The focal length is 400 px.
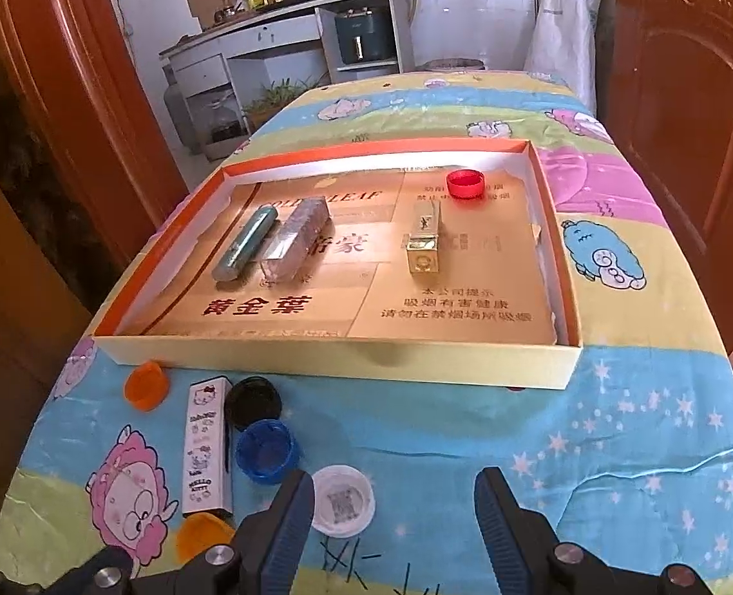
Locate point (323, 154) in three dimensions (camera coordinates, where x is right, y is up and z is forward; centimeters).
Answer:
(-4.2, 13.5, 35.4)

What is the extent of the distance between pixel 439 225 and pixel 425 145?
0.119 metres

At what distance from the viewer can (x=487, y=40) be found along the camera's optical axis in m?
1.693

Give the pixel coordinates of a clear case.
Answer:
(299, 238)

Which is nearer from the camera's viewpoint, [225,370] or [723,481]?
[723,481]

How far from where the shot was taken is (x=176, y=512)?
16.4 centimetres

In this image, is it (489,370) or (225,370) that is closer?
(489,370)

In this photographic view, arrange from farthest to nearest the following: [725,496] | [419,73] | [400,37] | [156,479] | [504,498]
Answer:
[400,37] → [419,73] → [156,479] → [725,496] → [504,498]

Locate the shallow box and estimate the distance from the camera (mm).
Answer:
[337, 357], 188 mm

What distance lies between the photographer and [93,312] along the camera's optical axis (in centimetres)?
34.1

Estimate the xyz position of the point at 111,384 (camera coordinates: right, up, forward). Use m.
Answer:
(-0.186, -0.053, 0.238)

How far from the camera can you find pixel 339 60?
1.627 meters

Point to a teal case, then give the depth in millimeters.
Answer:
(247,245), 290 millimeters

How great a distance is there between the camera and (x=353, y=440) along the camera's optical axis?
17.5 centimetres

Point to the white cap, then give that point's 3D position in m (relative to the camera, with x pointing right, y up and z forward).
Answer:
[342, 500], at (-0.011, -0.083, 0.147)

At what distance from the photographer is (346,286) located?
242 mm

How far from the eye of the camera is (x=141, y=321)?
0.854 ft

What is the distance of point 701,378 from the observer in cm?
15.6

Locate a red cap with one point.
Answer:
[466,183]

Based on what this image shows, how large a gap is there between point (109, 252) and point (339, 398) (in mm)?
336

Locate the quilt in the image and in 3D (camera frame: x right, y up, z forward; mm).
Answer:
(627, 441), at (121, -62, 145)

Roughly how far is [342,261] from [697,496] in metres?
0.250

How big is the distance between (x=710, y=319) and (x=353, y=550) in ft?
0.829
